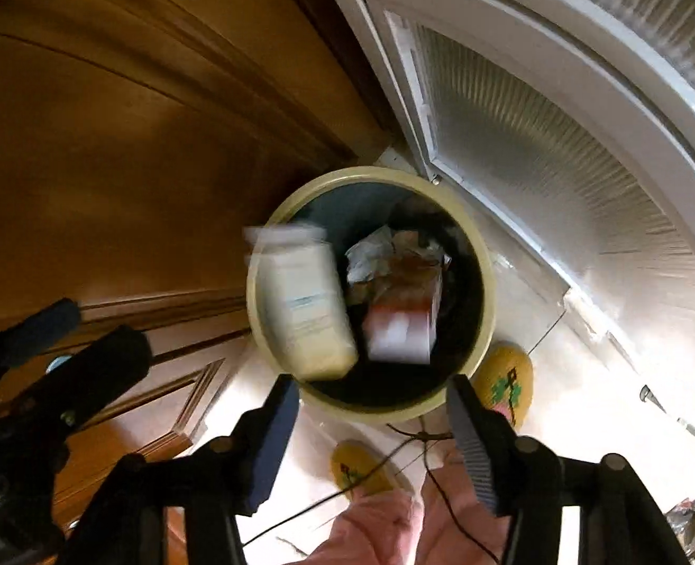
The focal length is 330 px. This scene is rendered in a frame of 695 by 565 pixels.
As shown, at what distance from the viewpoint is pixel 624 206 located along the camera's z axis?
123mm

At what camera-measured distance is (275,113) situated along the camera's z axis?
22.5cm

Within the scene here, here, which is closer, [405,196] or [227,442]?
[227,442]

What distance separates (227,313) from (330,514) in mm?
517

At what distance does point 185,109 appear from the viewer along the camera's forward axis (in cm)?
16.1

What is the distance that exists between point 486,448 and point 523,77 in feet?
0.460

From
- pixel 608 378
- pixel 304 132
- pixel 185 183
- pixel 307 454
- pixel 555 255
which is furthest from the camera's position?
pixel 307 454

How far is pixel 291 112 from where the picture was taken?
238mm

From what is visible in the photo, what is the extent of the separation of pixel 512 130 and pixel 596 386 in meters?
0.506

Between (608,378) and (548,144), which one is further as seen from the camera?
(608,378)

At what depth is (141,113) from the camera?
0.448 ft

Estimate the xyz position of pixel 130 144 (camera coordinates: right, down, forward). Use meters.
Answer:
(-0.128, -0.081, 0.145)

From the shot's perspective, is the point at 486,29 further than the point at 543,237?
No

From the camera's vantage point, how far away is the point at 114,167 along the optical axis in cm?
14.6

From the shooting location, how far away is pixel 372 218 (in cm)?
40.6

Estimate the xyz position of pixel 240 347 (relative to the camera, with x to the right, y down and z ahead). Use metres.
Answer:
(-0.184, 0.108, 0.523)

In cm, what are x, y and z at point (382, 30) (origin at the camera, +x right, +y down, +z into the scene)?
(1.6, -14.2, 14.0)

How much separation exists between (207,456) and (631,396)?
665 millimetres

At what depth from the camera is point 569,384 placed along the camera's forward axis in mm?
442

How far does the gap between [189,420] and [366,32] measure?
0.646 metres

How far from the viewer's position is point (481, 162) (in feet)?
0.888

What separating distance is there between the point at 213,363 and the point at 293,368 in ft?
0.769

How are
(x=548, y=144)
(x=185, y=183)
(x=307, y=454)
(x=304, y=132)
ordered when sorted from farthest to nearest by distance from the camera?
1. (x=307, y=454)
2. (x=304, y=132)
3. (x=185, y=183)
4. (x=548, y=144)
